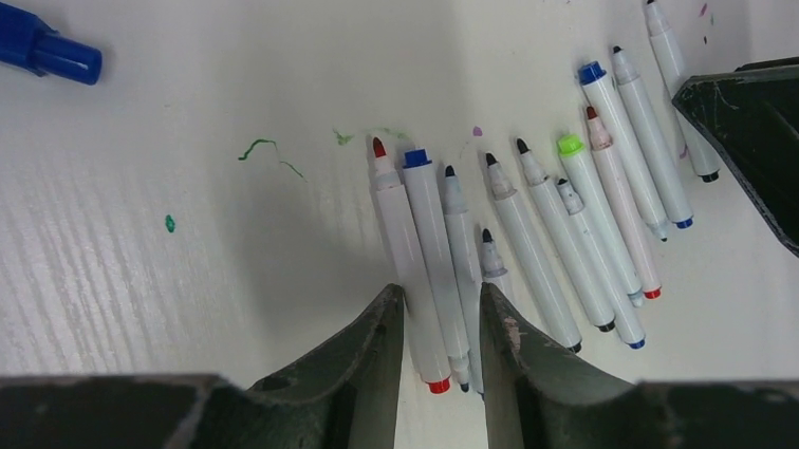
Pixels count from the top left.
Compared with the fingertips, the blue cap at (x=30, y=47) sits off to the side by 8.9 cm to the left.
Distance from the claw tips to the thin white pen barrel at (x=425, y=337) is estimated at 2.1 cm.
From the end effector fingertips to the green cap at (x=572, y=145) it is 7.5 cm.
